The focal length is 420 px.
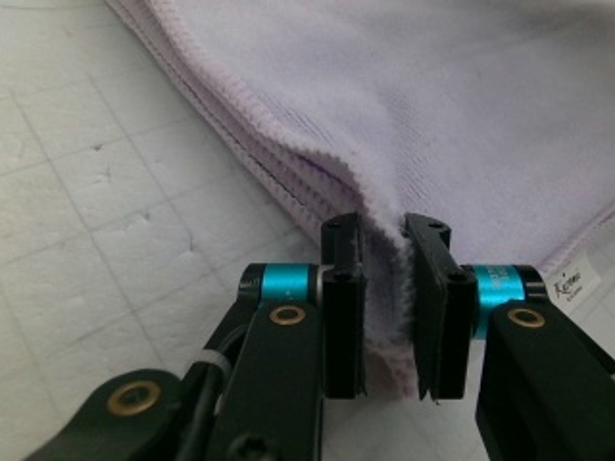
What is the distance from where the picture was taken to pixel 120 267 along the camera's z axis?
103mm

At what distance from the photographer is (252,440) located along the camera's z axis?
4.7 centimetres

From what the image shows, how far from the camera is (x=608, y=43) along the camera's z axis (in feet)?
0.677

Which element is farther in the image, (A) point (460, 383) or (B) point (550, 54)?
(B) point (550, 54)

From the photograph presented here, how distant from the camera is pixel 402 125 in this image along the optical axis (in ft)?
0.458

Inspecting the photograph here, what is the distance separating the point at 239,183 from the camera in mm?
119

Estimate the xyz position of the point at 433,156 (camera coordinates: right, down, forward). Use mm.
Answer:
(42, -25, 135)

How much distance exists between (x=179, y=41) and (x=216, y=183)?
39 mm

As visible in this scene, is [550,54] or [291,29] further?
[550,54]

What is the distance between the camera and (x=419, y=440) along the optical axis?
0.097m

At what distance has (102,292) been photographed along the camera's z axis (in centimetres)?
9.9

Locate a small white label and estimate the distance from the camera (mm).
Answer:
(575, 285), 130 mm

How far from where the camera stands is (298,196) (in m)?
0.105

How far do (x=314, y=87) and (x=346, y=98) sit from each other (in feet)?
0.038

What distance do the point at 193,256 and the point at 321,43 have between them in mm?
92

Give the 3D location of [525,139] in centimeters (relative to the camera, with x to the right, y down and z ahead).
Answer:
(8.7, -3.6, 15.9)

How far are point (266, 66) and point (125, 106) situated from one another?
0.043m

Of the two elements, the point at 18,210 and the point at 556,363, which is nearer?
the point at 556,363
